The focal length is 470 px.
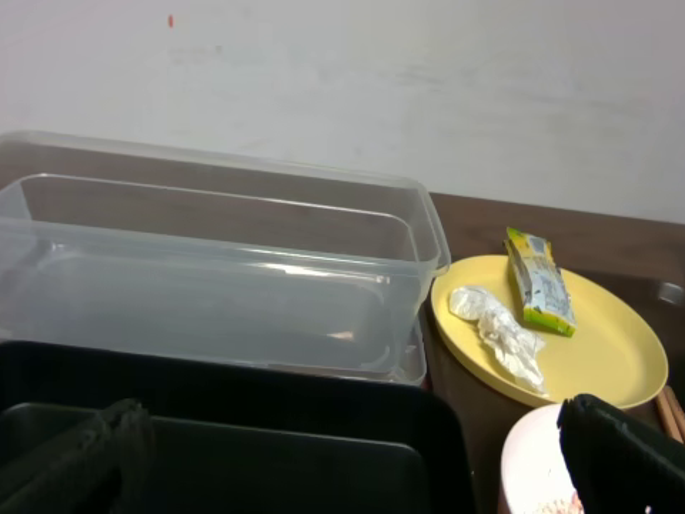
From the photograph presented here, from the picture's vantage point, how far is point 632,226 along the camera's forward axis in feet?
1.986

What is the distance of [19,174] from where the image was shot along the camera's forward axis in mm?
362

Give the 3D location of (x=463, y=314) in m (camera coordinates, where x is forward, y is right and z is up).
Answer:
(0.376, 0.098, -0.047)

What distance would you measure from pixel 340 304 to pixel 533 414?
0.128 metres

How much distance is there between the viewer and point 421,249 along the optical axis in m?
0.315

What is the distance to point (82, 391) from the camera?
0.908ft

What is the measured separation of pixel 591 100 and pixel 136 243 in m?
0.545

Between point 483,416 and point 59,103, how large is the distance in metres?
0.589

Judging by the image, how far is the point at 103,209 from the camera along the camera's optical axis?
39.9 cm

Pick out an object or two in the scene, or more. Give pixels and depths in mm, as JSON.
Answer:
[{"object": "pale wall", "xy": [465, 86], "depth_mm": 551}]

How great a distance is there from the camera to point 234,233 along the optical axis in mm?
414

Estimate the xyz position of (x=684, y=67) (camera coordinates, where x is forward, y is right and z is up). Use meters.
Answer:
(0.535, 0.406, 0.224)

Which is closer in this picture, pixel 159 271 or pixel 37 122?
pixel 159 271

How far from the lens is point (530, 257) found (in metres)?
0.419

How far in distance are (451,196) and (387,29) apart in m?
0.222

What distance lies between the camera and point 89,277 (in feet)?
0.925

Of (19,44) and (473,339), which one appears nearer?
(473,339)

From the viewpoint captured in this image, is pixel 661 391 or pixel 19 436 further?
pixel 661 391
